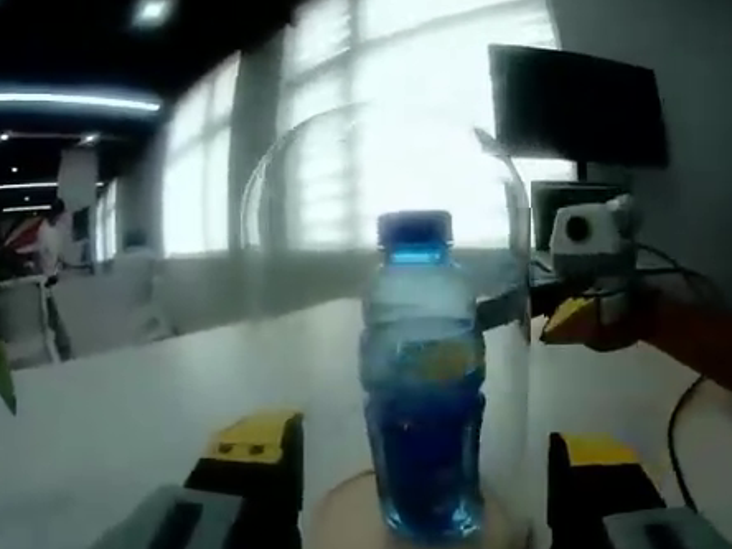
Along the viewing direction, how far away is pixel (145, 198)? Measure in meters. Digits only.
Answer:
3.80
farther from camera: pixel (216, 319) or pixel (394, 348)?
Answer:
pixel (216, 319)
Camera distance of pixel (165, 187)? Measure in meters. Digits only.
Answer:
3.38
